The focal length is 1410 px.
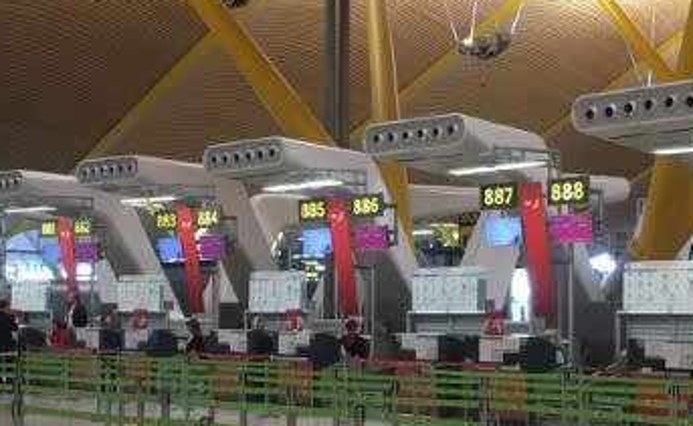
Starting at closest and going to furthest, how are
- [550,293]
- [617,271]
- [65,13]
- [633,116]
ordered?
[633,116], [550,293], [617,271], [65,13]

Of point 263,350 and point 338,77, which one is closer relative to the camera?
point 263,350

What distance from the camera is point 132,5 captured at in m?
38.6

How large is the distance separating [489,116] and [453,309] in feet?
102

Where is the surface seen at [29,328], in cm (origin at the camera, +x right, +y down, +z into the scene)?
(-708, 258, 3239)

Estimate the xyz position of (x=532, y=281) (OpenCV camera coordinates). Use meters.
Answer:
(2.71, 1.00, 20.38)

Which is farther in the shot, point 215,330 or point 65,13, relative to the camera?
point 65,13

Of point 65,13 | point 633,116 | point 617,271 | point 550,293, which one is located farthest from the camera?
point 65,13

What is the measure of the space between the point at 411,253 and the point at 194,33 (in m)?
17.7

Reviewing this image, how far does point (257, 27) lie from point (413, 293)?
1948cm

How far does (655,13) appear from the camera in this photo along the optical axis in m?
45.7

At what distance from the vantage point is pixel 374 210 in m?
23.0

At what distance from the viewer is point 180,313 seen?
89.8 feet

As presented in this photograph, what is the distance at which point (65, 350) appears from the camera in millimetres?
26628

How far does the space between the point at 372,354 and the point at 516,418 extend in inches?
171

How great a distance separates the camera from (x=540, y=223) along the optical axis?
2001 centimetres

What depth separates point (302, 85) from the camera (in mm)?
45789

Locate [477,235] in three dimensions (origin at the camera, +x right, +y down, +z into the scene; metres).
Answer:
(2.28, 0.38, 24.32)

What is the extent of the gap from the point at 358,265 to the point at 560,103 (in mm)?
29692

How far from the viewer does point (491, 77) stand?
48.6m

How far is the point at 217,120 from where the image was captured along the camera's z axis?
4694 cm

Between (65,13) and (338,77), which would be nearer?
(338,77)

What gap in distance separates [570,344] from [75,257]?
12765 mm
